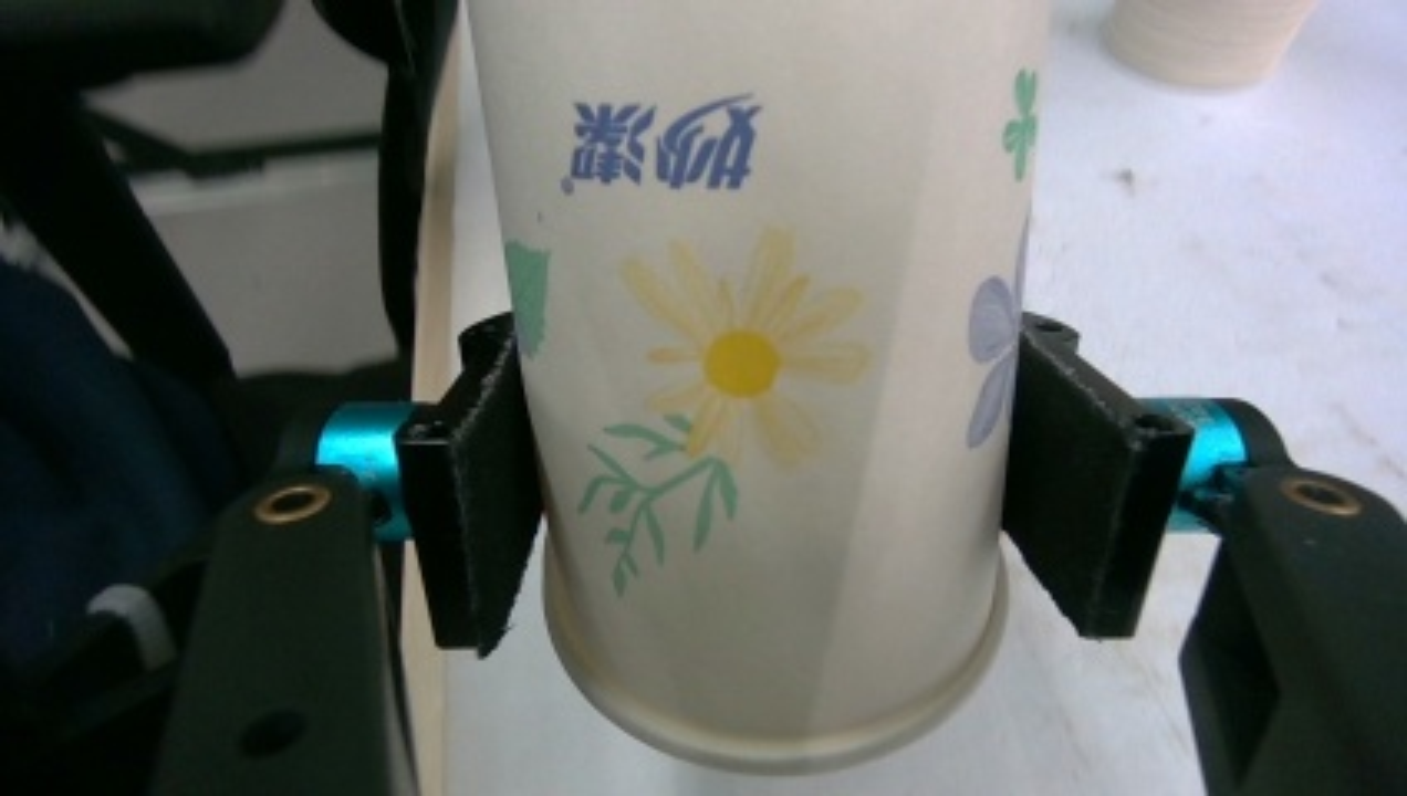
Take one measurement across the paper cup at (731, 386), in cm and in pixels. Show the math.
True size ≈ 5.7 cm
Edge pixels: (529, 386), (1010, 386)
Apparent size = 1010 - 529 = 481 px
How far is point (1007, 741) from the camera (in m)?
0.161
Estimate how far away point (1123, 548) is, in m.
0.080
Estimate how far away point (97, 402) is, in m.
0.268
